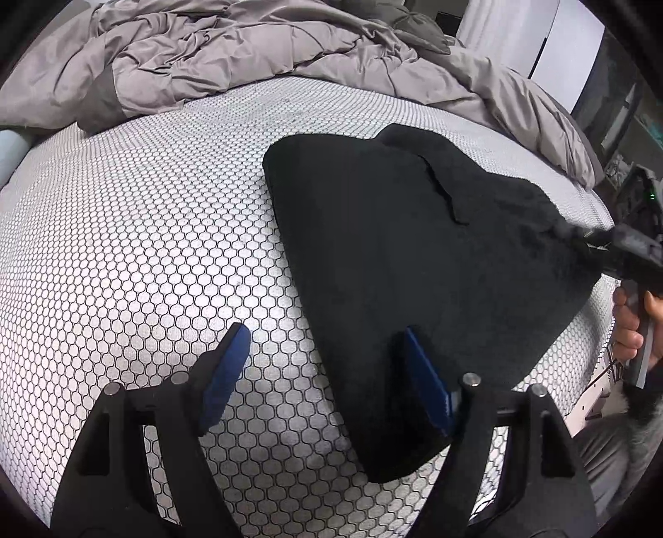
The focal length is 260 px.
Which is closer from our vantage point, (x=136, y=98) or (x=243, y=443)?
(x=243, y=443)

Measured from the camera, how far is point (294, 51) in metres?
0.486

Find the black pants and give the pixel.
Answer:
(398, 257)

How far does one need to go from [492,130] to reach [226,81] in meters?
0.773

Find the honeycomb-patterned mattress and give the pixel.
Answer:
(145, 232)

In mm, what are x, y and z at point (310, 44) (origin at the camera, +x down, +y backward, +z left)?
(-576, -492, 34)

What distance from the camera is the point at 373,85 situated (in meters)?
0.554

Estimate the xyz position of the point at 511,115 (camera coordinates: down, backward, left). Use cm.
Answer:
(-45.5, -53.2, -58.3)

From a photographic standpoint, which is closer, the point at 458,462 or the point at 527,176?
the point at 458,462

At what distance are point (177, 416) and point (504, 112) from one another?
3.025 feet

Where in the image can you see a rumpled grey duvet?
[257, 46]

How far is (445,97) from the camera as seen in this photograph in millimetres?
565

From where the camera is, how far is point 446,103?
0.581 m

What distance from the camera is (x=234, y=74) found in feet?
1.465

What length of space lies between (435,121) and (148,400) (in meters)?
0.733

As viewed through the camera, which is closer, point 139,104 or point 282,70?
point 139,104

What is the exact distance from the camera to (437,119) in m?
0.564

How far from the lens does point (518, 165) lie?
53.9 centimetres

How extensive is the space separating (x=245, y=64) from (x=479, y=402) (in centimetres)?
68.8

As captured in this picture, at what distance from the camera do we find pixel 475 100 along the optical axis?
0.562 metres
